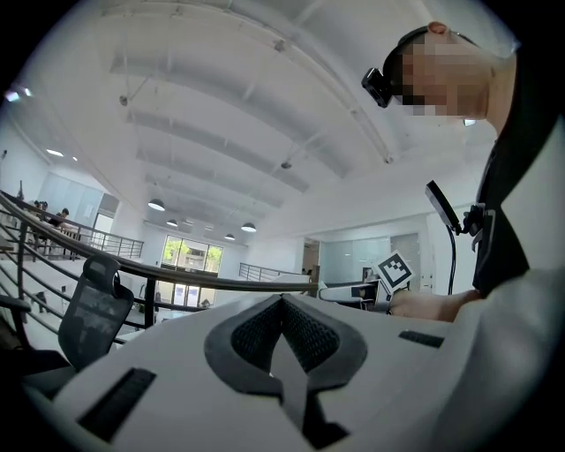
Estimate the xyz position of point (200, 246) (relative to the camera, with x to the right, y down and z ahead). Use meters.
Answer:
(-4.427, 1.024, 6.556)

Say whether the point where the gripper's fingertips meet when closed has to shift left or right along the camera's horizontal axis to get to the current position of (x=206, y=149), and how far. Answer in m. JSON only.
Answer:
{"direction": "left", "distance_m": 2.141}

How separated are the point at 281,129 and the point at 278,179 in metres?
1.71

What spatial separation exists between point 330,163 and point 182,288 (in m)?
9.76

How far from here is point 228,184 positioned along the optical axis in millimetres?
4535

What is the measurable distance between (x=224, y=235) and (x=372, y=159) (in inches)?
287.29

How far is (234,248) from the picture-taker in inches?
279.34

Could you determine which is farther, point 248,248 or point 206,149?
point 248,248

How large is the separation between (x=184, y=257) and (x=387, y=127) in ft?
29.18

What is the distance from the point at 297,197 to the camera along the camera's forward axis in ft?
15.88

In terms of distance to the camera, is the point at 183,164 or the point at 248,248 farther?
the point at 248,248

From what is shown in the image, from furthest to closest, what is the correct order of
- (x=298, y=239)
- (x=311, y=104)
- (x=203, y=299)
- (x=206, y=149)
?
(x=203, y=299) → (x=298, y=239) → (x=206, y=149) → (x=311, y=104)

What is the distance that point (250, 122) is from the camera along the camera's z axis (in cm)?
238.0

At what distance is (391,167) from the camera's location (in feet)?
8.08

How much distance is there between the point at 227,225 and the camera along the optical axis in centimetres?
722.8

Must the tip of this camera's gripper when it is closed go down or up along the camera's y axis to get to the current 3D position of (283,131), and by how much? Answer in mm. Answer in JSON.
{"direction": "up", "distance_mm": 1963}

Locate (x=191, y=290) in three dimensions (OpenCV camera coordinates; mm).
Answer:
(-5758, 3972, 7010)

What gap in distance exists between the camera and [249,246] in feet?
24.11

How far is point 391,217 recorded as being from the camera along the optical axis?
2.35 meters

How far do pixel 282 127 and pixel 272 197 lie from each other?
315.0 cm

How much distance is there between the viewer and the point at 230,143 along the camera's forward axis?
3.00 m

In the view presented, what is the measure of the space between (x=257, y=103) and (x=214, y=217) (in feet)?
20.37

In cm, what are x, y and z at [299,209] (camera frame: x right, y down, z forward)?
(59.2, -63.8, 464.5)

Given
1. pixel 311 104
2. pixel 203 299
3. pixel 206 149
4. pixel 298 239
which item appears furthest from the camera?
pixel 203 299

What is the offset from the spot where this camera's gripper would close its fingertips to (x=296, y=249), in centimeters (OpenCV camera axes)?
(47.7, 73.3, 469.9)

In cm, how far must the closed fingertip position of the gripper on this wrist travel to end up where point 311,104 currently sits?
286.9

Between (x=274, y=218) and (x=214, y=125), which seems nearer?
(x=214, y=125)
